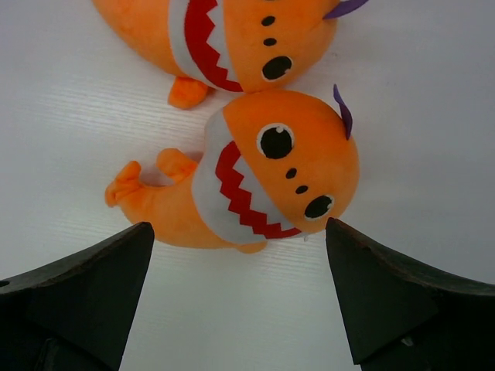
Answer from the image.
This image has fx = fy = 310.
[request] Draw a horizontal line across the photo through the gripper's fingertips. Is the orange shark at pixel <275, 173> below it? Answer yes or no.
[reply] no
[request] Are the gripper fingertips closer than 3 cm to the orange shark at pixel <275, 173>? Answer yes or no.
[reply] no
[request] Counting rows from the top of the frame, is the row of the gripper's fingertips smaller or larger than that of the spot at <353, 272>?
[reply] smaller
